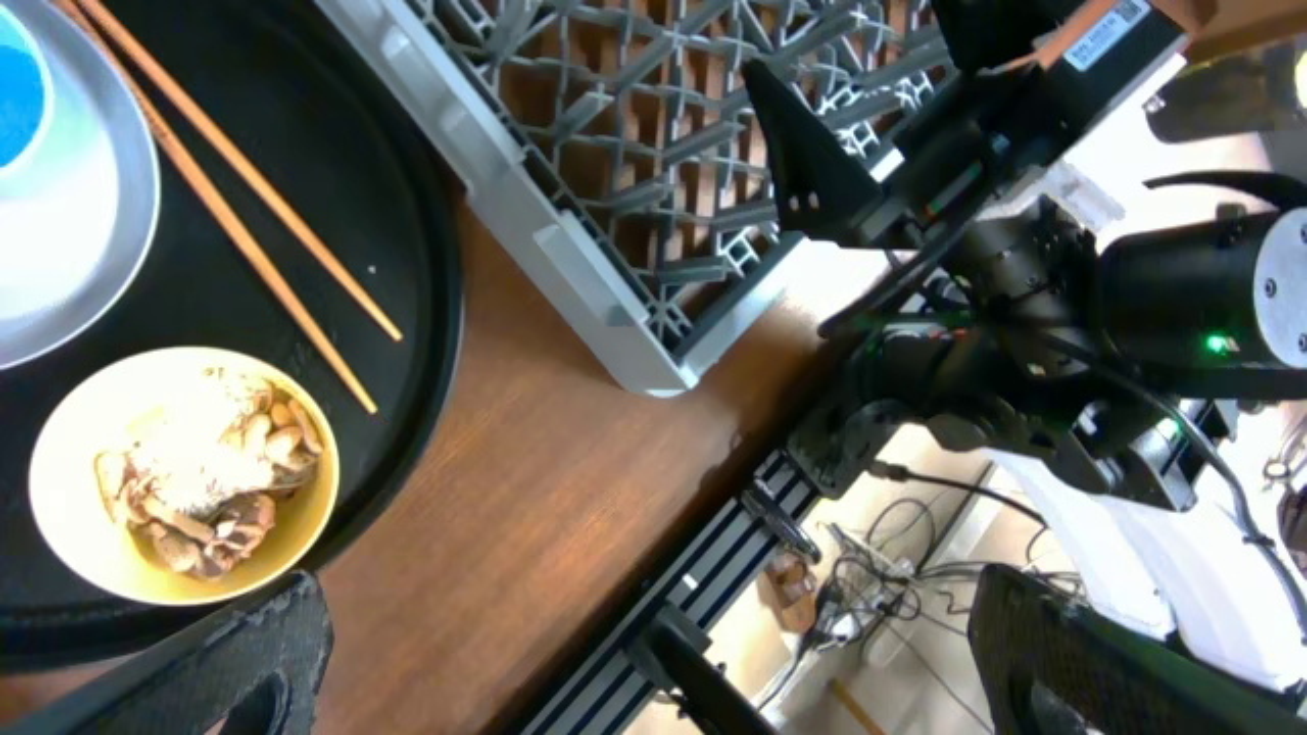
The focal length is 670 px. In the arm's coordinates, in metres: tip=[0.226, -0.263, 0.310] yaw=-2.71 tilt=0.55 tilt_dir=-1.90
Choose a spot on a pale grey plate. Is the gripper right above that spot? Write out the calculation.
Pale grey plate: pixel (78, 197)
Spot straight below the gripper: (444, 394)
Offset right in the image ≈ -0.166 m
Offset up in the image ≈ 0.099 m
Image right, in the arm's axes = (cos(yaw), sin(yaw)) = (cos(-2.71), sin(-2.71)) = (-0.908, -0.418)
Image up, in the arm's axes = (-sin(yaw), cos(yaw)) = (0.418, -0.908)
Move = offset right · image right + offset up · image up = -0.166 · (-0.908, -0.418) + 0.099 · (0.418, -0.908) = (0.192, -0.021) m
Target = tip + move = (0.226, -0.263) + (0.192, -0.021) = (0.418, -0.284) m
Distance to move = √(0.192² + (-0.021)²) = 0.193 m
Lined up (within 0.02 m)? 0.193 ≥ 0.02, so no
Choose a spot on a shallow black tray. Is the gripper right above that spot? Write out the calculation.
Shallow black tray: pixel (256, 54)
Spot straight below the gripper: (444, 394)
Offset right in the image ≈ -0.090 m
Offset up in the image ≈ 0.178 m
Image right, in the arm's axes = (cos(yaw), sin(yaw)) = (cos(-2.71), sin(-2.71)) = (-0.908, -0.418)
Image up, in the arm's axes = (-sin(yaw), cos(yaw)) = (0.418, -0.908)
Move = offset right · image right + offset up · image up = -0.090 · (-0.908, -0.418) + 0.178 · (0.418, -0.908) = (0.156, -0.124) m
Target = tip + move = (0.226, -0.263) + (0.156, -0.124) = (0.382, -0.387) m
Distance to move = √(0.156² + (-0.124)²) = 0.199 m
Lined up (within 0.02 m)? 0.199 ≥ 0.02, so no
